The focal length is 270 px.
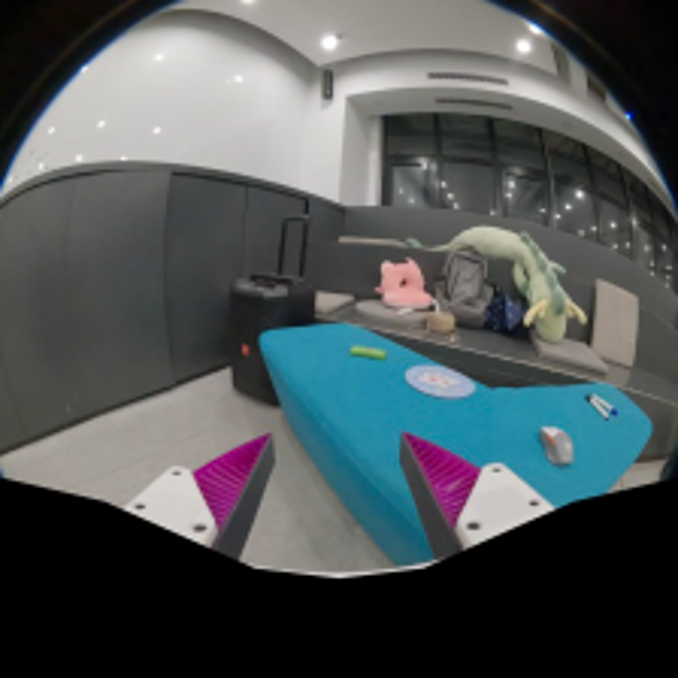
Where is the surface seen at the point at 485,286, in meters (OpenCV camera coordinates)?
(0.807, -0.287, 1.284)

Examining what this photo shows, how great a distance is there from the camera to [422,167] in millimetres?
2576

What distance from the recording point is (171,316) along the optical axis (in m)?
1.135

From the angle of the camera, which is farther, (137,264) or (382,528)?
(137,264)

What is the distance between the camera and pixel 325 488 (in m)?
0.798

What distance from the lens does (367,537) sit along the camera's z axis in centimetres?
61.7

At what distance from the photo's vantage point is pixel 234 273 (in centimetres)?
144.3

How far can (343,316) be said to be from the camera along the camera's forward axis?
136.4 centimetres

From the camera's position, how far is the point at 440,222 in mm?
1933

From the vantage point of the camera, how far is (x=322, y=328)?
1099mm

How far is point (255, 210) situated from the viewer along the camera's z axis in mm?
1446

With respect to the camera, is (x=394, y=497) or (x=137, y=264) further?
(x=137, y=264)

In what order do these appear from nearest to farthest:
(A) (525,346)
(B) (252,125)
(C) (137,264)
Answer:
(C) (137,264)
(A) (525,346)
(B) (252,125)

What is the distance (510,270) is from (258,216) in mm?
1559

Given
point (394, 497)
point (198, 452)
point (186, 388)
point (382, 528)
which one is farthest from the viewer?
point (186, 388)

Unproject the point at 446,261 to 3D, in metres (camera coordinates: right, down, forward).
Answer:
(0.596, -0.424, 1.350)

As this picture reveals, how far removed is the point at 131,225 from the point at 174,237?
0.261 m

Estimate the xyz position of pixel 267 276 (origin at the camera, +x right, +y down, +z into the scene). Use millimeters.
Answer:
(-338, -289, 1202)

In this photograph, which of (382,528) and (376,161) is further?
(376,161)

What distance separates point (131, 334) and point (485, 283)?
1.828 meters

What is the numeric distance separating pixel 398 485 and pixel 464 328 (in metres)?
1.176

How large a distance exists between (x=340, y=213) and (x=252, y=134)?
129.0 cm

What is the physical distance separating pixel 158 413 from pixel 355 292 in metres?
1.447
